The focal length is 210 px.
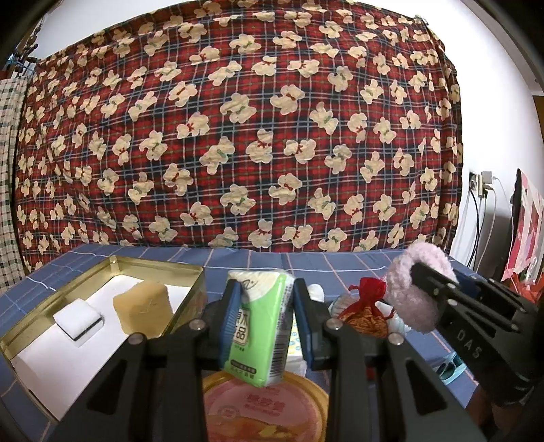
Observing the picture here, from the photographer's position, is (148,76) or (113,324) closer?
(113,324)

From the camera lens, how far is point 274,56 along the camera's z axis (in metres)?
0.364

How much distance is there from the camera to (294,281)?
11.5 cm

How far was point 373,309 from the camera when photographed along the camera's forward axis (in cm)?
19.6

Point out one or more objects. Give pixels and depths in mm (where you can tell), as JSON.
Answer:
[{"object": "red drawstring pouch", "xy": [367, 308], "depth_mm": 198}, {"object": "round pink lid", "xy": [265, 413]}, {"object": "white sponge", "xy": [80, 321]}, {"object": "red plaid bear-print blanket", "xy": [237, 129], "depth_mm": 401}, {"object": "yellow sponge", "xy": [145, 311], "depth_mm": 178}, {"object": "gold tin", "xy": [190, 292], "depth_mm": 230}]

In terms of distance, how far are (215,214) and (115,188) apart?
0.912 feet

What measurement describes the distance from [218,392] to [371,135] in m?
0.573

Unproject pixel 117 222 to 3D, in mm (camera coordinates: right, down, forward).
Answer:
(-398, -27, 455)

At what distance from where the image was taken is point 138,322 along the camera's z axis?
0.171 m

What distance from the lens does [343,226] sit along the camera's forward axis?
50.8 centimetres

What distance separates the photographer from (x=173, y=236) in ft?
1.565

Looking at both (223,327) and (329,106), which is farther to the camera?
(329,106)

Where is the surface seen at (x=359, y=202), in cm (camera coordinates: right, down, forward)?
(24.0, -7.6, 49.1)

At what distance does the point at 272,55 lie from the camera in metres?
0.365

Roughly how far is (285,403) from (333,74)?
568 millimetres

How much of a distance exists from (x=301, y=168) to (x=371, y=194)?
202 mm

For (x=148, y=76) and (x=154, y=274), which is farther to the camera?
(x=148, y=76)

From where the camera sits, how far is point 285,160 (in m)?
0.438
